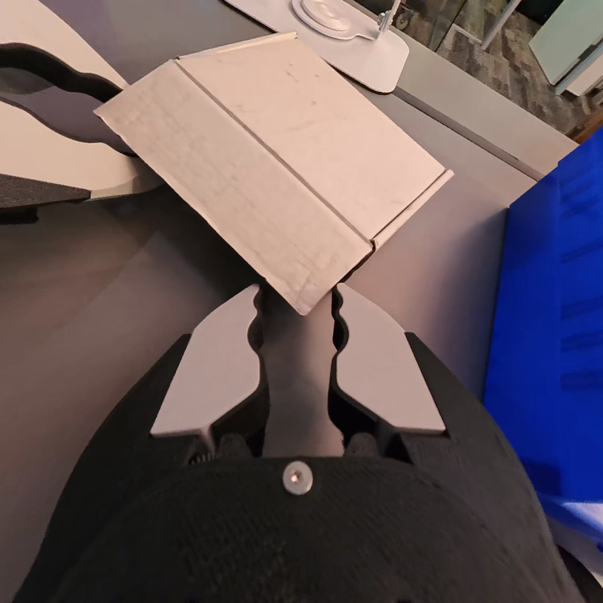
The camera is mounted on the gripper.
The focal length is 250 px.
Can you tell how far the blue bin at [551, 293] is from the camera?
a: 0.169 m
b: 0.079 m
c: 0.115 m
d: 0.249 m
a
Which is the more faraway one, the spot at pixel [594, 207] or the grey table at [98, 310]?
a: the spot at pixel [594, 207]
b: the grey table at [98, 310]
a
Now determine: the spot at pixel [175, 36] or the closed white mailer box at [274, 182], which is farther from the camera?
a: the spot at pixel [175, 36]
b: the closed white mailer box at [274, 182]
a
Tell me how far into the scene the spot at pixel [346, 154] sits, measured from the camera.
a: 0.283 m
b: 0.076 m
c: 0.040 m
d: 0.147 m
d
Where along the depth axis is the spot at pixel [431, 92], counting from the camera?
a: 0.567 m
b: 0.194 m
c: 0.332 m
c
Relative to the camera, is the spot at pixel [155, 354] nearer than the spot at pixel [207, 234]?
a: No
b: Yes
b
